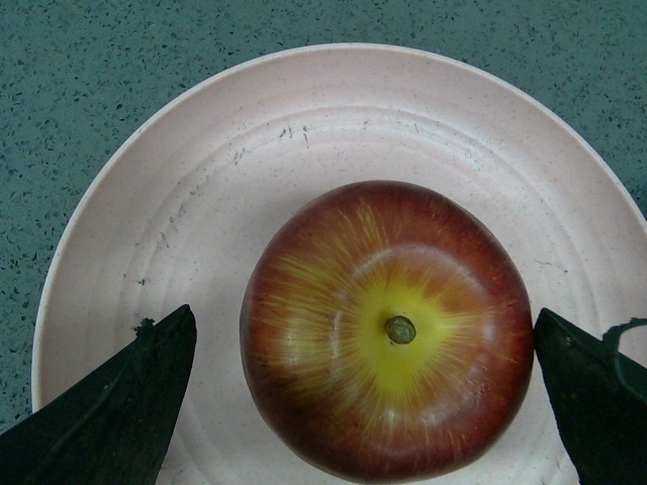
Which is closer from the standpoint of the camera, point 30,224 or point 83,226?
point 83,226

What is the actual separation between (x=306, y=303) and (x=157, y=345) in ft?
0.105

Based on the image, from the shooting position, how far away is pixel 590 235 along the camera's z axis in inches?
6.50

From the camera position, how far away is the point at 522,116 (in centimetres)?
16.9

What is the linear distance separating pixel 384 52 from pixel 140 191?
0.370ft

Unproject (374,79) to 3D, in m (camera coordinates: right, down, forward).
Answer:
(0.022, -0.072, 0.170)

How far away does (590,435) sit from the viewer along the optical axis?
8.1 cm

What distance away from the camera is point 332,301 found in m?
0.089

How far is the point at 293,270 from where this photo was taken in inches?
3.65

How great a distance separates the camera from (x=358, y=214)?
0.313 feet

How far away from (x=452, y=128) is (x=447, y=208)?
9.2 cm

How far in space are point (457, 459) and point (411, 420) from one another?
0.014 metres

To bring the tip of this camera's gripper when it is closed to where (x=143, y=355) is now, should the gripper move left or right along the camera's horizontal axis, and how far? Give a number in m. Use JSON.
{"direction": "left", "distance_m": 0.046}

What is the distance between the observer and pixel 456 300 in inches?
3.60

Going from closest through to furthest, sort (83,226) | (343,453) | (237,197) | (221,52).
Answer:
1. (343,453)
2. (83,226)
3. (237,197)
4. (221,52)

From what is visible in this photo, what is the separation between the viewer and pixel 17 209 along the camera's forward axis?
0.165 meters

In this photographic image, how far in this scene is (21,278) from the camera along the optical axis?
0.159m

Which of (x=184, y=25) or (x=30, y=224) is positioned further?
(x=184, y=25)

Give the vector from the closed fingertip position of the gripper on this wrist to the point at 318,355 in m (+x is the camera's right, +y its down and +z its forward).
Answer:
(-0.011, 0.005, -0.014)

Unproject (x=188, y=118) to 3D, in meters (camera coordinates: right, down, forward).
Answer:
(-0.052, -0.050, 0.154)

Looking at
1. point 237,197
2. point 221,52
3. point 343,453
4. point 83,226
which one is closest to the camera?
point 343,453

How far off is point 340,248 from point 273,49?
14.6cm

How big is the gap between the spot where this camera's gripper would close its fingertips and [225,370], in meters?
0.072

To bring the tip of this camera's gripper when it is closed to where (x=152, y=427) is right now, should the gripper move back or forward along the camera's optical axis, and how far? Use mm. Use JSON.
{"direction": "back", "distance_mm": 22}

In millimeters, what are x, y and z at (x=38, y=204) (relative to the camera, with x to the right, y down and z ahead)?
(-119, -18, 167)

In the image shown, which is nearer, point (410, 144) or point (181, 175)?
point (181, 175)

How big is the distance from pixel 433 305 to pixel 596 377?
0.034 metres
